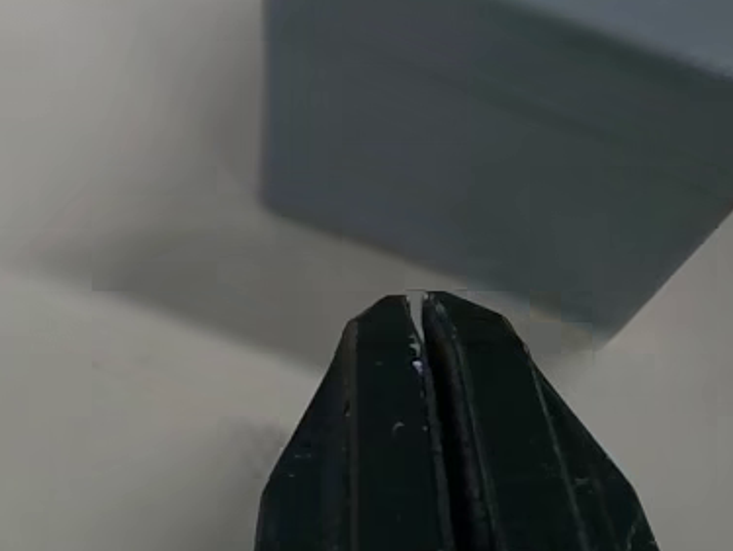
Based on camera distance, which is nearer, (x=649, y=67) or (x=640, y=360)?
(x=649, y=67)

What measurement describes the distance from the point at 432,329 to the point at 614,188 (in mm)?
42

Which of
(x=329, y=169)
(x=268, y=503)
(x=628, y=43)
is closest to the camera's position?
(x=268, y=503)

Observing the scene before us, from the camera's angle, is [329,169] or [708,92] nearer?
[708,92]

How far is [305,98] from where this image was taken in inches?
4.37

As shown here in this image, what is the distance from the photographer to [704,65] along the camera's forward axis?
91 mm

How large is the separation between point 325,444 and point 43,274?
0.249 ft

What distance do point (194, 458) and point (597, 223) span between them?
0.068m

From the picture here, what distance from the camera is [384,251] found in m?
0.135

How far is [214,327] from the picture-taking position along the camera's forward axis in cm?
12.2

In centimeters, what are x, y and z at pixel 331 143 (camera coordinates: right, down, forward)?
(-0.5, -2.0, 11.7)

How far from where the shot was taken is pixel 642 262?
119 mm

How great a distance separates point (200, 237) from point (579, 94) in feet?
0.220

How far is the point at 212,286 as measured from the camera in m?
0.127

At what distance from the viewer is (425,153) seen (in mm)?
113

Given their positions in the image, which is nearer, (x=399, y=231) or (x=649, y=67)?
(x=649, y=67)

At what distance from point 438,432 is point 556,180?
5.5cm

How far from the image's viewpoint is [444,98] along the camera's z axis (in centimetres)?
10.5

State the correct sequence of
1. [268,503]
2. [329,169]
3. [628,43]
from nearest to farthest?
[268,503]
[628,43]
[329,169]

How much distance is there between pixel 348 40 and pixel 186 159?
50 mm

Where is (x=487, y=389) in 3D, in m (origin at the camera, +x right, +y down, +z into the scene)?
(0.011, 0.010, 0.070)

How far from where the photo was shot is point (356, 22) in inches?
3.91

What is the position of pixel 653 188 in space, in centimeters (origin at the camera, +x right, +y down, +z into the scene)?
(4.0, -1.2, 10.7)
